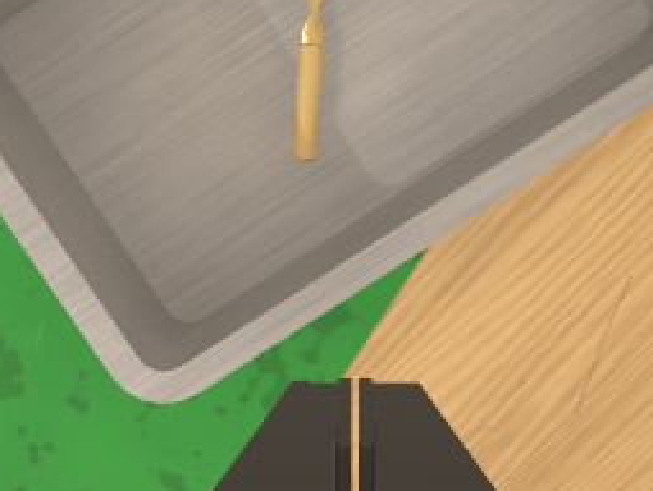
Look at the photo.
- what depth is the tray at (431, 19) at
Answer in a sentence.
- The range from the camera to the tray at (431, 19) is 0.252m.
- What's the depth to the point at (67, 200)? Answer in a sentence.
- The distance from the camera to the point at (67, 200) is 0.236m.
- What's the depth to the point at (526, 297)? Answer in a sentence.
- The depth of the point at (526, 297) is 0.269m.
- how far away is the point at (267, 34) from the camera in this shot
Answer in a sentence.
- The distance between the lens and the point at (267, 34) is 0.252m.
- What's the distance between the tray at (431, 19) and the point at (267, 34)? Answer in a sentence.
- The real-world distance between the tray at (431, 19) and the point at (267, 34) is approximately 0.043m.
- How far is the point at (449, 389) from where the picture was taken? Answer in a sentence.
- The point at (449, 389) appears at a camera distance of 0.273m.
